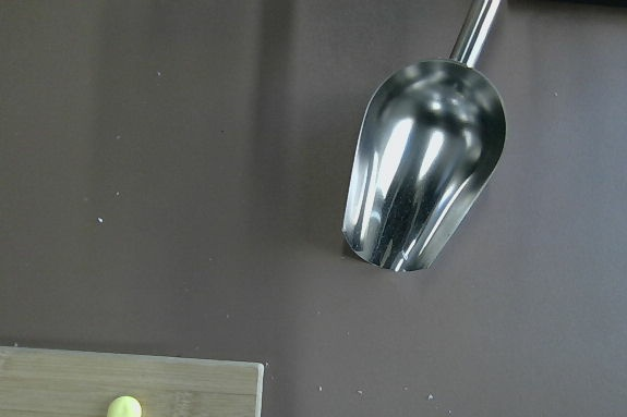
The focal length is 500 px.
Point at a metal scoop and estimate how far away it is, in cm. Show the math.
Pixel: (425, 174)
Edges: (398, 271), (456, 41)
Size in the image = √((456 − 398)² + (271 − 41)²) = 237 px
Real size ≈ 16.3 cm
Depth = focal length × real size ÷ size in the image = 500 × 16.3 ÷ 237 = 34.4 cm
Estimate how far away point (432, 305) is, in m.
0.375
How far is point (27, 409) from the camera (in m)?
0.353
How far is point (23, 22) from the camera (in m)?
0.383
